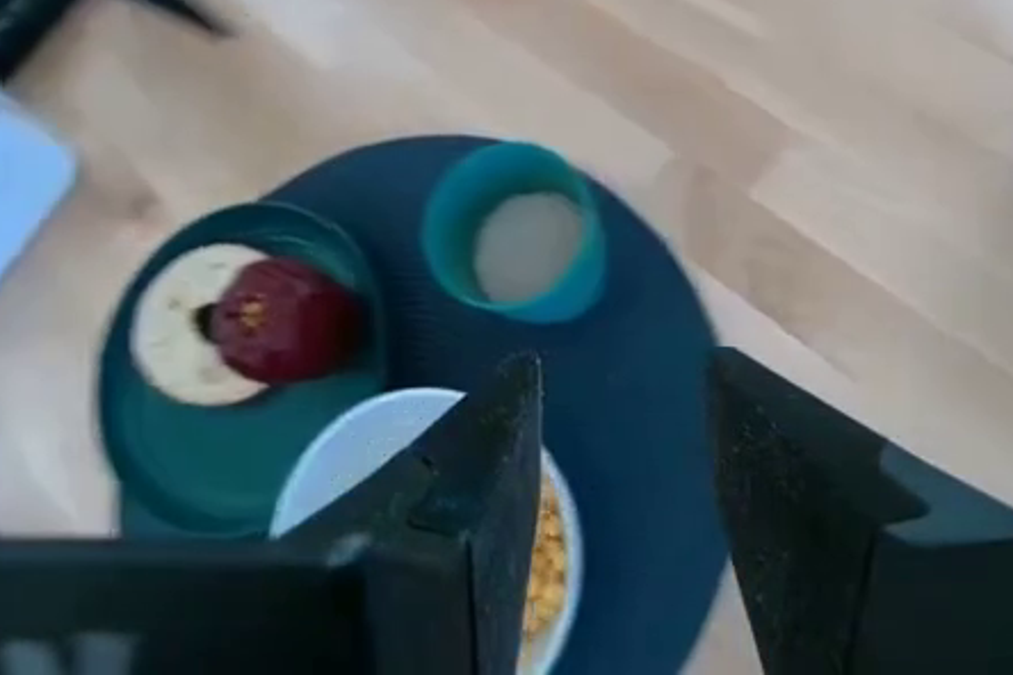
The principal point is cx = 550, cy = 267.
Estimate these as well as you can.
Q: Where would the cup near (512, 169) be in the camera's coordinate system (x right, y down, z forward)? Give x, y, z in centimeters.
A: (-1.7, -4.6, 36.3)
